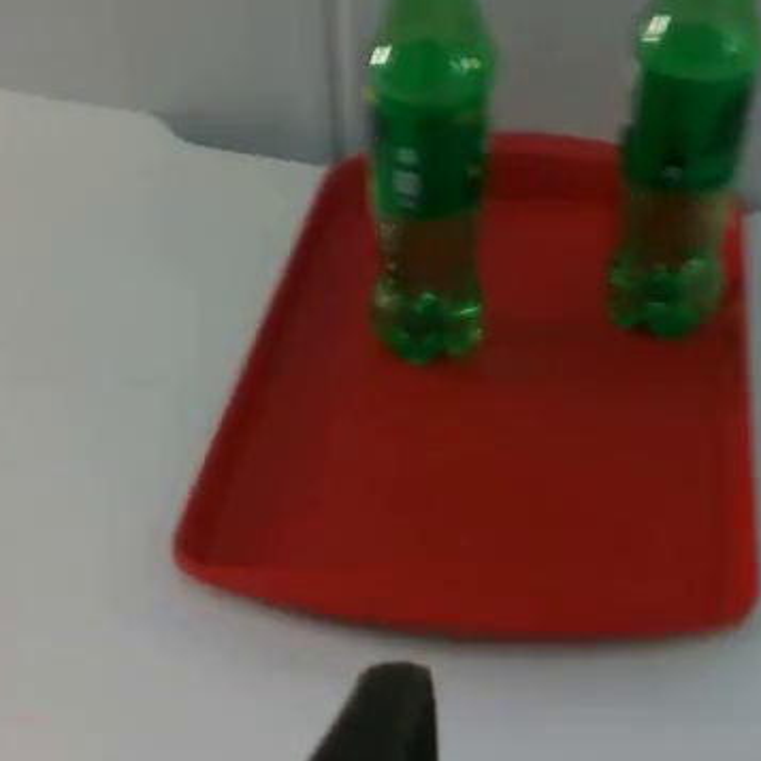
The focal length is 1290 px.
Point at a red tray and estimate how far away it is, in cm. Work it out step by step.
Location: (544, 487)
Edge pixels: (237, 386), (747, 386)
Span in pixels = 747 - 237 = 510 px
Real span ~ 25.5 cm
Depth = focal length * real span / span in pixels = 1290 * 25.5 / 510 = 64.5 cm
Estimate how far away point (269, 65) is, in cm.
83.0
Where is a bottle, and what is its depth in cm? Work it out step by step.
Location: (700, 37)
Edge pixels: (637, 88), (749, 103)
Span in pixels = sqrt((749 - 637)**2 + (103 - 88)**2) = 113 px
Real span ~ 5.2 cm
Depth = focal length * real span / span in pixels = 1290 * 5.2 / 113 = 59.4 cm
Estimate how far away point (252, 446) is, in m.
0.625
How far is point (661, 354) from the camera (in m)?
0.684
